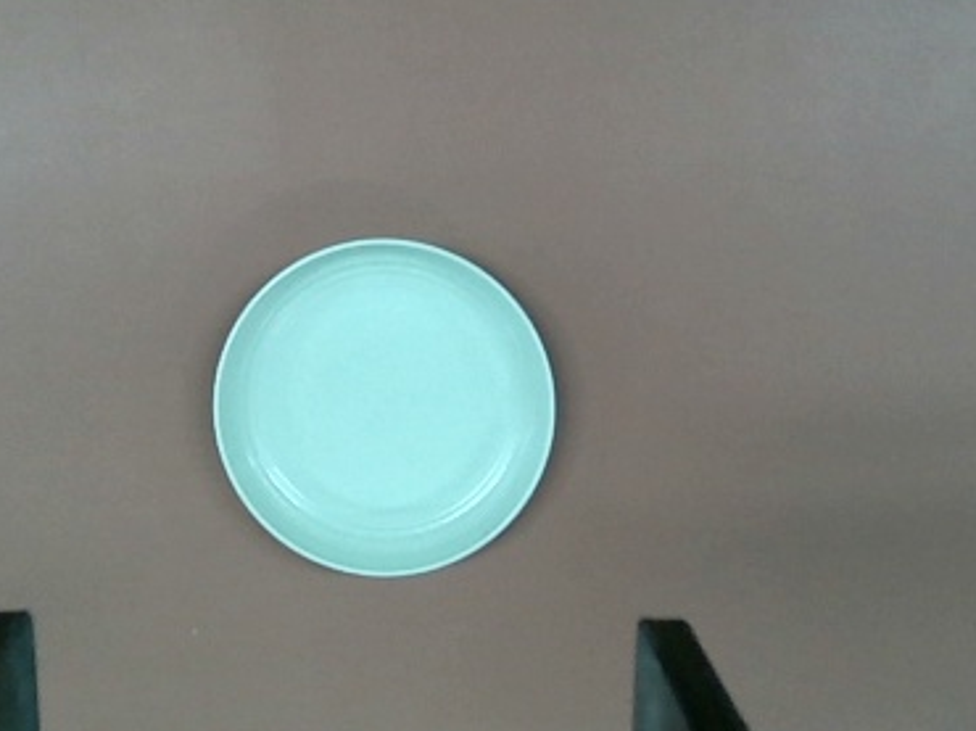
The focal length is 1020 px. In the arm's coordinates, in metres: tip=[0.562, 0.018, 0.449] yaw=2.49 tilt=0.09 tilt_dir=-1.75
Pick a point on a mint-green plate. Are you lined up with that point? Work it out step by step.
Mint-green plate: pixel (386, 378)
Spot straight below the gripper: (419, 343)
Gap right in the image ≈ -0.021 m
Gap up in the image ≈ -0.021 m
Image right, in the arm's axes = (cos(yaw), sin(yaw)) = (cos(2.49), sin(2.49)) = (-0.795, 0.606)
Image up, in the arm's axes = (-sin(yaw), cos(yaw)) = (-0.606, -0.795)
Move = gap right * image right + gap up * image up = -0.021 * (-0.795, 0.606) + (-0.021) * (-0.606, -0.795) = (0.029, 0.004) m
New position = tip + move = (0.562, 0.018) + (0.029, 0.004) = (0.591, 0.022) m
Distance to move = sqrt(0.029^2 + 0.004^2) = 0.029 m
Lined up (within 0.02 m)? 0.029 >= 0.02, so no
